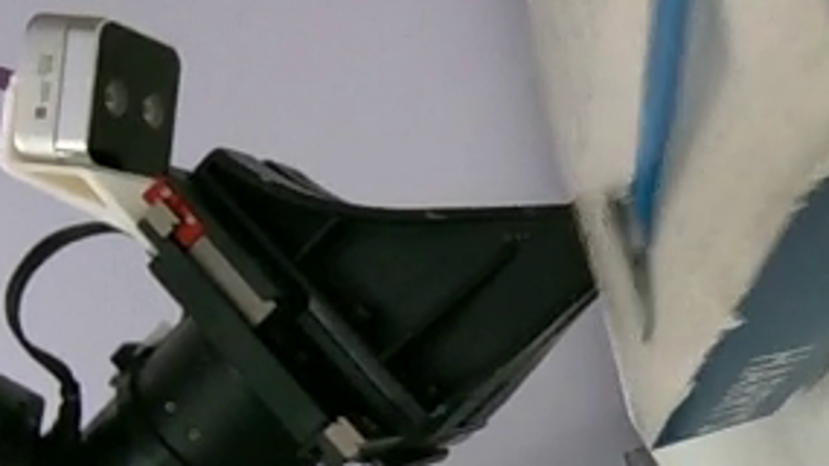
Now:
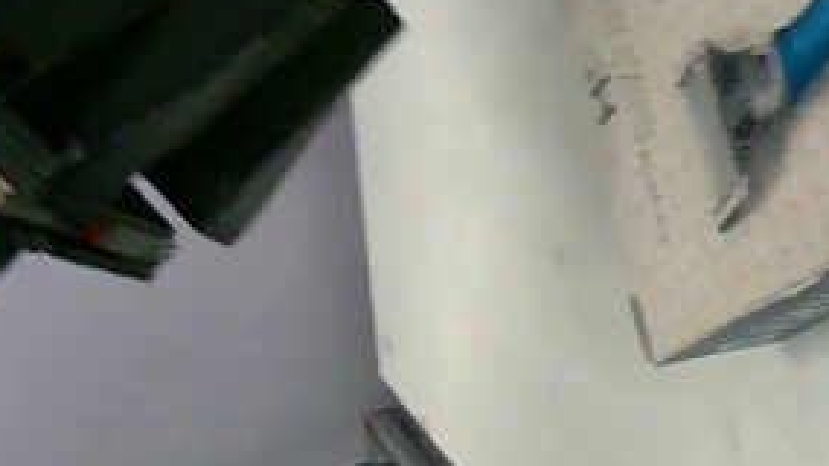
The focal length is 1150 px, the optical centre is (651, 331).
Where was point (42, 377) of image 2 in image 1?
hidden
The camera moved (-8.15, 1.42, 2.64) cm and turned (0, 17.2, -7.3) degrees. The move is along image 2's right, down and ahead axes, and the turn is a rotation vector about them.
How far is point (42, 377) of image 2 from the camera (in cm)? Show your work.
In image 1: hidden, so can't triangulate
Depth by eye ≈ 62.1 cm
